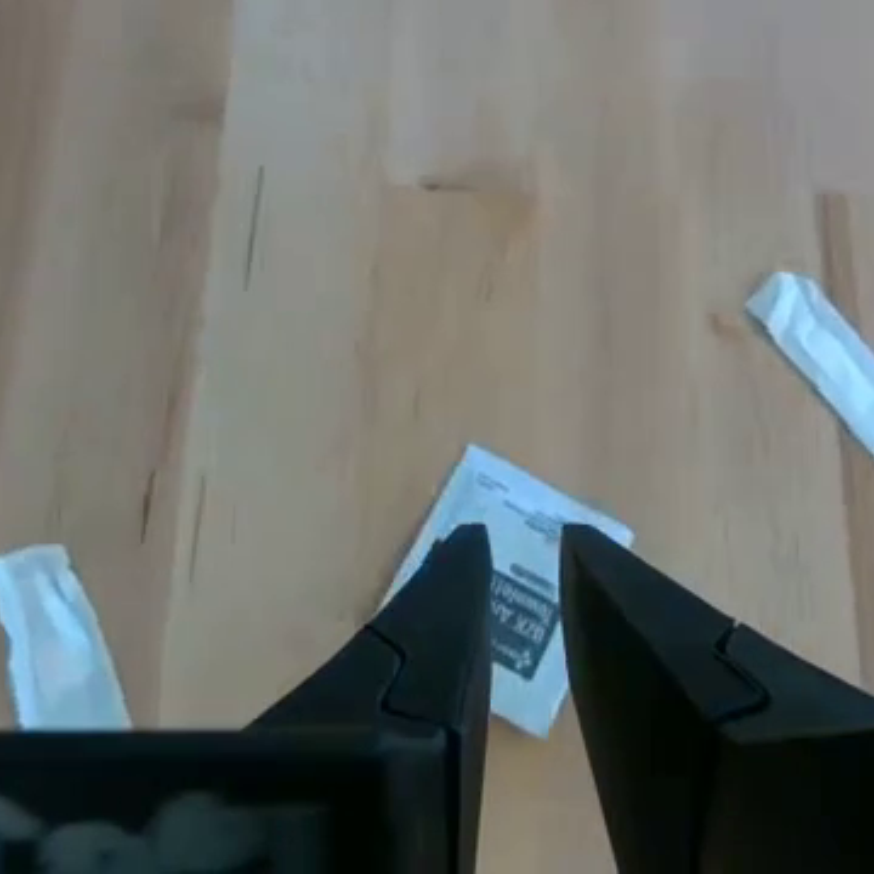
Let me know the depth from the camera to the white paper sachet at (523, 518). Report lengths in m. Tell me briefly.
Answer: Estimated at 0.204 m.
